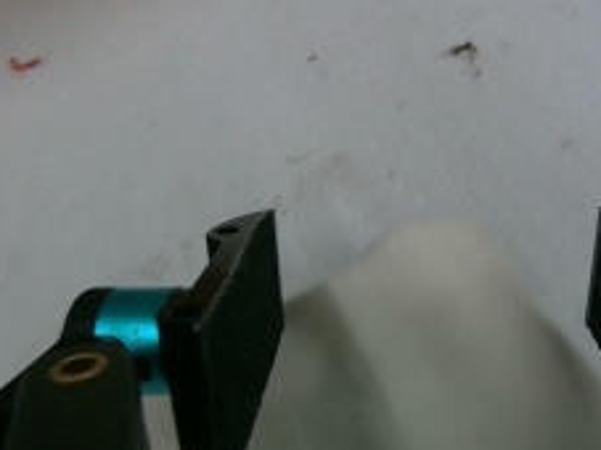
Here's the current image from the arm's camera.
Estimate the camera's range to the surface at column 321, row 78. Roughly 0.165 metres.
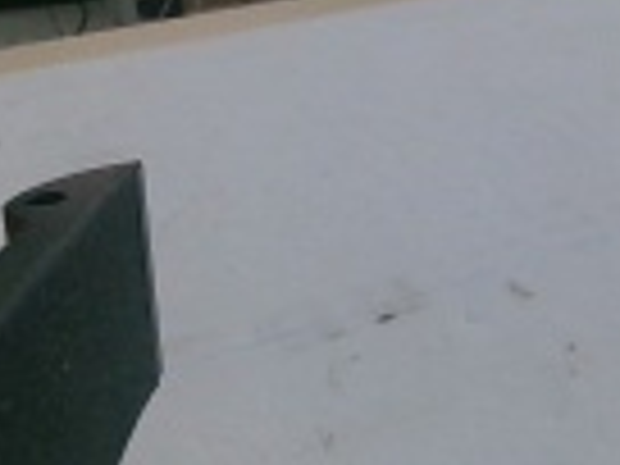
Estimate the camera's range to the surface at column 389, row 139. Roughly 0.304 metres.
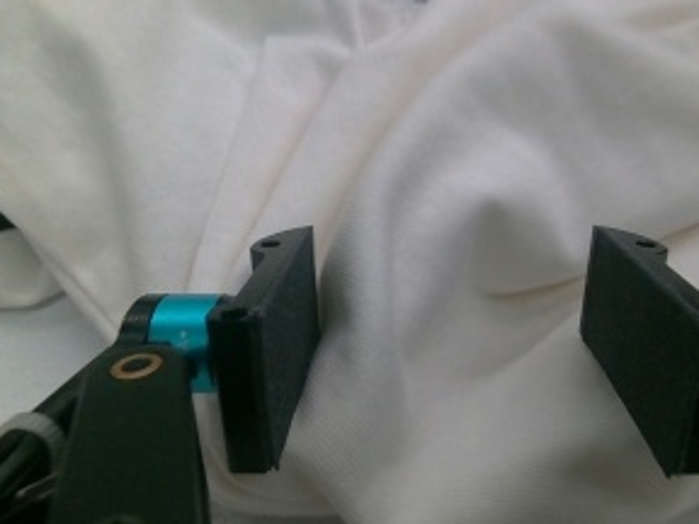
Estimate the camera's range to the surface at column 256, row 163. Roughly 0.141 metres.
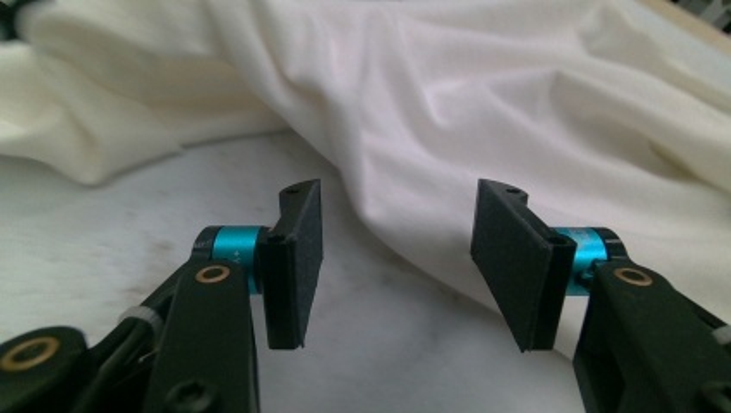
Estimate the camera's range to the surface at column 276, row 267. Roughly 0.075 metres.
